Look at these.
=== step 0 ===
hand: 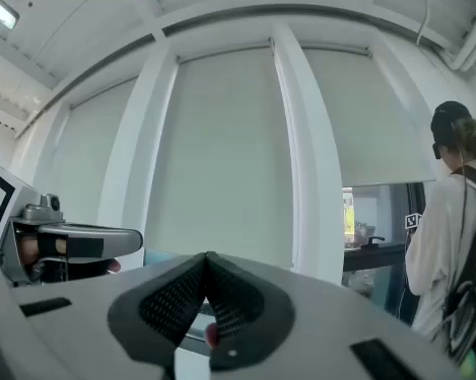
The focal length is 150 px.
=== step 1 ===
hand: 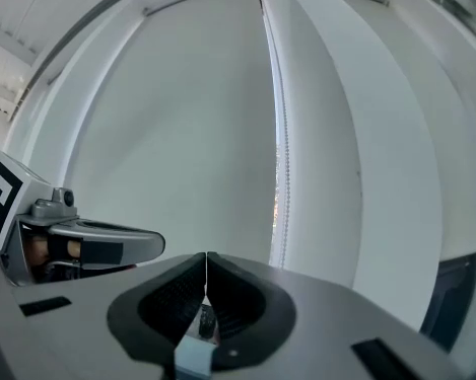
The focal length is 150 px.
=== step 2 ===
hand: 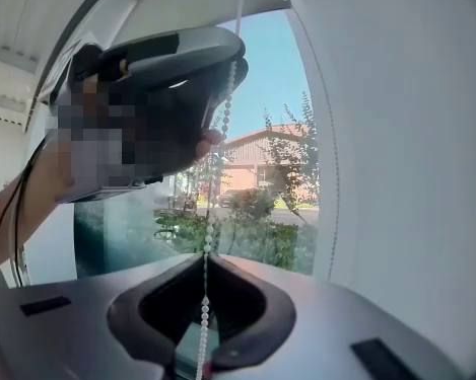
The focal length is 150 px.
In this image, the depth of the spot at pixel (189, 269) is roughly 2.7 inches.
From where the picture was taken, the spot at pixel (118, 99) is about 3.4 inches away.
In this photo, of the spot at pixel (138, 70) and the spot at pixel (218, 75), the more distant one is the spot at pixel (218, 75).
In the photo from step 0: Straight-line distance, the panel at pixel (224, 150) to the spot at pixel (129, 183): 19.6 inches.
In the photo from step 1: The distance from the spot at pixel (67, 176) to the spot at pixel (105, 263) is 24.5 inches.
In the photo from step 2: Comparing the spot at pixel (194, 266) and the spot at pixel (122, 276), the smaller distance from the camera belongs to the spot at pixel (122, 276).
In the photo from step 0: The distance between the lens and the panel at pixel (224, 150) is 29.0 inches.
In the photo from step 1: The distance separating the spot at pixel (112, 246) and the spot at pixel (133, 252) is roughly 0.7 inches.
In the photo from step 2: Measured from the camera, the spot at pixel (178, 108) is 4.4 inches away.
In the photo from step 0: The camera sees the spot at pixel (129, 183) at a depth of 24.2 inches.
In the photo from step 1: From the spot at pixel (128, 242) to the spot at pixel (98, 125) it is 22.4 inches.
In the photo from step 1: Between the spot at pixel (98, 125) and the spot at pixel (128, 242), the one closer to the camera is the spot at pixel (128, 242).
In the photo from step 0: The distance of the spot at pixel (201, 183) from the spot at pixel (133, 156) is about 14.5 inches.
